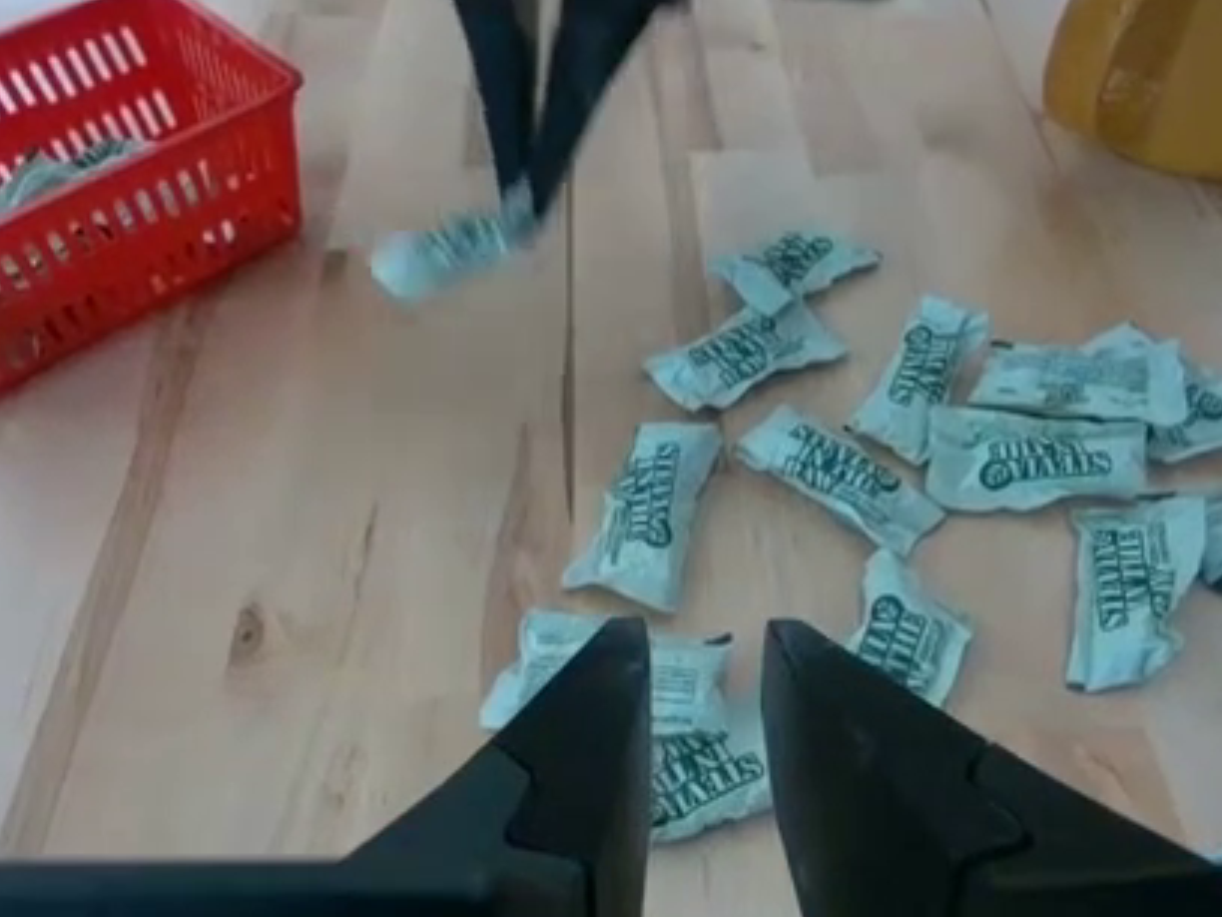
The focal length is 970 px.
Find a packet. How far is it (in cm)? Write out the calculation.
Position in the image: (795, 451)
Edges: (759, 429), (928, 531)
Span in the image = √((928 - 759)² + (531 - 429)²) = 197 px
Real span ≈ 5.2 cm
Depth = focal length × real span / span in the image = 970 × 5.2 / 197 = 25.6 cm
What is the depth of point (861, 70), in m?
0.39
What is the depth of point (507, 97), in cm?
25.8
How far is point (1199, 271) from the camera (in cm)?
30.9
